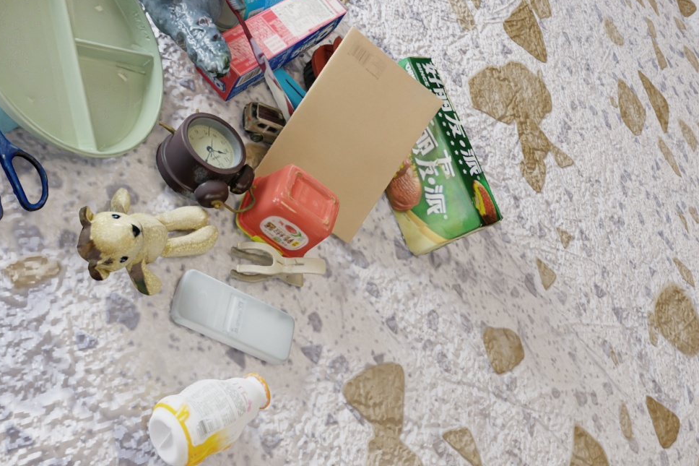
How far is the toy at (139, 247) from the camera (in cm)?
61.3
